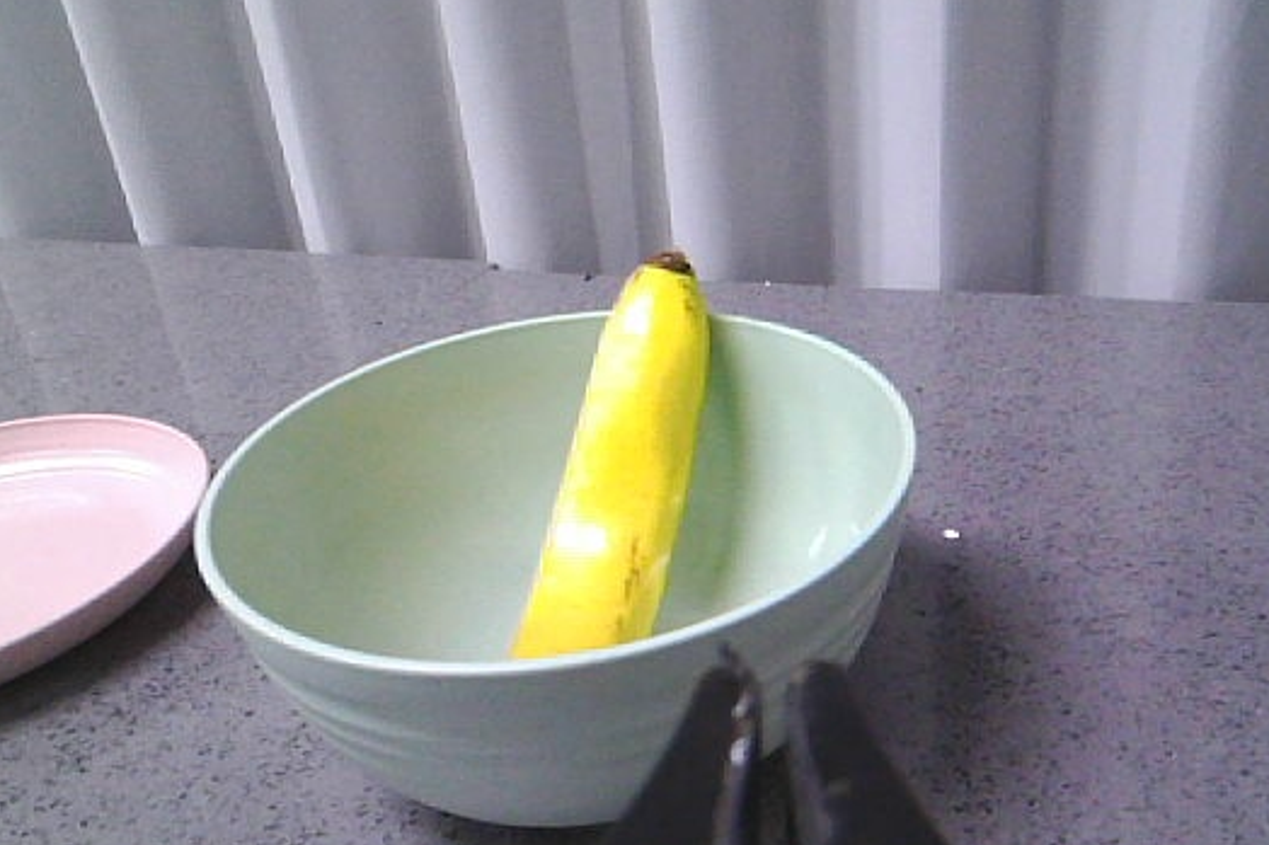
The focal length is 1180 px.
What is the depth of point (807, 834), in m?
0.09
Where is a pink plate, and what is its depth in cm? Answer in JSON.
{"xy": [85, 497], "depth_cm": 50.8}
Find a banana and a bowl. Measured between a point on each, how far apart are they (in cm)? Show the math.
Banana: at (596, 589), depth ≈ 35.3 cm
Bowl: at (371, 529), depth ≈ 38.5 cm
Offset across the image ≈ 7.9 cm
Depth offset = 38.5 - 35.3 = 3.2 cm
Straight-line distance = √(offset across the image² + depth offset²) = √(7.9² + 3.2²) = 8.5 cm
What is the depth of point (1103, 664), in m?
0.38
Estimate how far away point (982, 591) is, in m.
0.42
